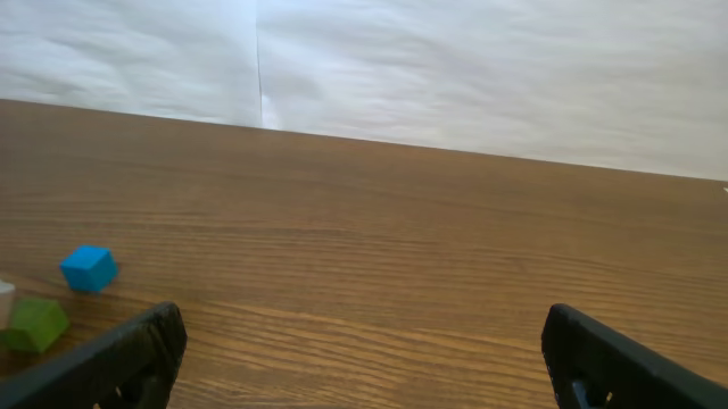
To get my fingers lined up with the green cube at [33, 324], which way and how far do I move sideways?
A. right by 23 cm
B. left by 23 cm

B

